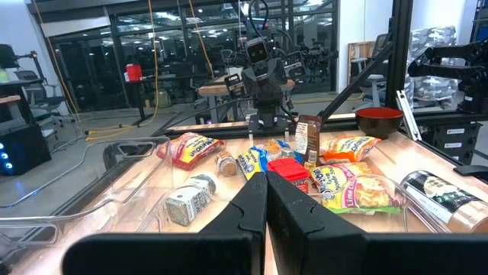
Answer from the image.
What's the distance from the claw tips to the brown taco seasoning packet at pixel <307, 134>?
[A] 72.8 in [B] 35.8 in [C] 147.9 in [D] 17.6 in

D

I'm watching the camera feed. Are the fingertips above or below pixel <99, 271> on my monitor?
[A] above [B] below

A

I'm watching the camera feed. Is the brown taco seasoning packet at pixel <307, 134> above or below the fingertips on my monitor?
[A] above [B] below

A

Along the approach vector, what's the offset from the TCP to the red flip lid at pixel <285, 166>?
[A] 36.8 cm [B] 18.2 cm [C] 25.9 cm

C

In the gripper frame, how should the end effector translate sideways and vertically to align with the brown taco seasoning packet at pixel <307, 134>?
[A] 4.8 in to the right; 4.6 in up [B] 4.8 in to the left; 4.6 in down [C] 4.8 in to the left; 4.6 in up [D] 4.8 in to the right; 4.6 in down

D

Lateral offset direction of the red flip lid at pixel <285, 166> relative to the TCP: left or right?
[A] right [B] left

A

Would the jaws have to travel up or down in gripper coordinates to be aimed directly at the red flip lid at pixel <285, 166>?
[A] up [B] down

B

